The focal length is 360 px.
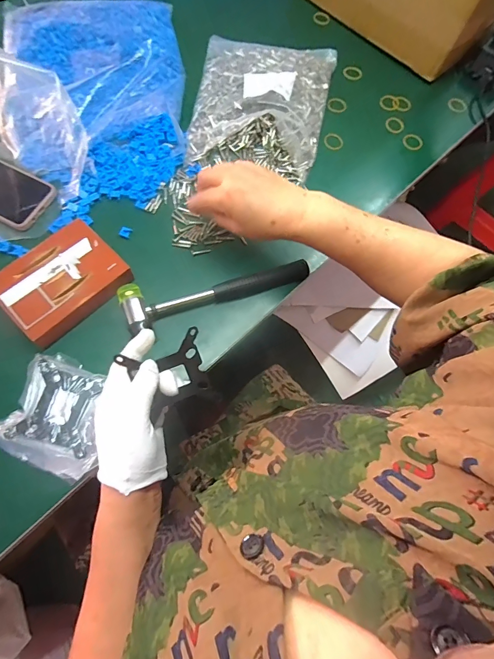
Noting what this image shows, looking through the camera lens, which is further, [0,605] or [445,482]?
[0,605]

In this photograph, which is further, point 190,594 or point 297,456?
point 297,456

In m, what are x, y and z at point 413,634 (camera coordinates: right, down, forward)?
(0.071, 0.130, 0.157)

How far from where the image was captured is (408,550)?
0.623ft

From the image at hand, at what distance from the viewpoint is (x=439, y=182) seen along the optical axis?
1.26 meters

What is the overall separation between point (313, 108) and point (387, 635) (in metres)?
0.64

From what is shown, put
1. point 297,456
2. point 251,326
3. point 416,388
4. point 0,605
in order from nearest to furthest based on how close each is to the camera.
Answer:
point 297,456 → point 416,388 → point 251,326 → point 0,605

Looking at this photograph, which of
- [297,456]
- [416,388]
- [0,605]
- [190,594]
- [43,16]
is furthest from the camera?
[0,605]

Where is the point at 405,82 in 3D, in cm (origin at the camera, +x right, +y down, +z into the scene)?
(28.7, -44.9, 64.4)

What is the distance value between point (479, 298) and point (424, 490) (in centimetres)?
19.8

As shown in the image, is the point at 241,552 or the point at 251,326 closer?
the point at 241,552

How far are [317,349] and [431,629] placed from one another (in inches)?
32.51

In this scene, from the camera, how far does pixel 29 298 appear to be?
411 millimetres

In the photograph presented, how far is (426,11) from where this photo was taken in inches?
22.39

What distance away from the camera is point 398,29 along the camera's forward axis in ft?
2.02

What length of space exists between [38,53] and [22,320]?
1.405 ft

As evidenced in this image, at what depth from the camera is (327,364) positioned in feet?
3.22

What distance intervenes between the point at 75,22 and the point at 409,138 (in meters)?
0.56

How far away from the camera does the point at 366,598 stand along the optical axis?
177 millimetres

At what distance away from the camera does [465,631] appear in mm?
151

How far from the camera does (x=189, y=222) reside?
1.631 ft

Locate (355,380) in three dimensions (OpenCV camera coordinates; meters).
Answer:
(0.299, 0.142, 1.001)

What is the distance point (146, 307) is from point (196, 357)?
0.369ft
